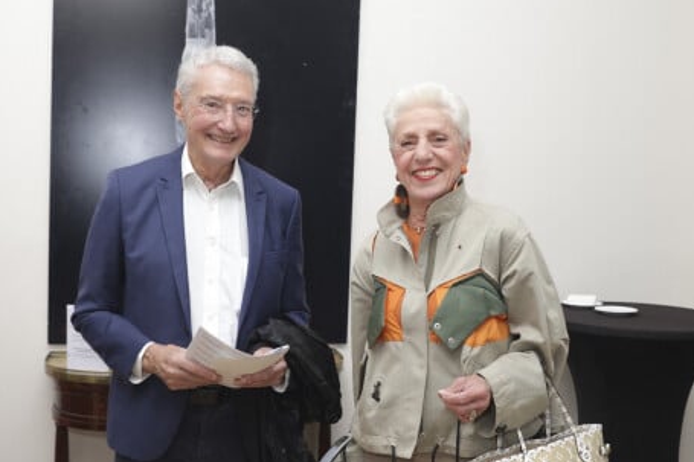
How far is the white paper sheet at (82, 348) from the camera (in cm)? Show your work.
Endpoints: (67, 304), (104, 372)
True size ≈ 25.7 cm
Size in the image = √((104 − 67)² + (372 − 304)²) = 77 px
Focal length ≈ 790 px
Depth = focal length × true size / size in the image = 790 × 25.7 / 77 = 263.7 cm
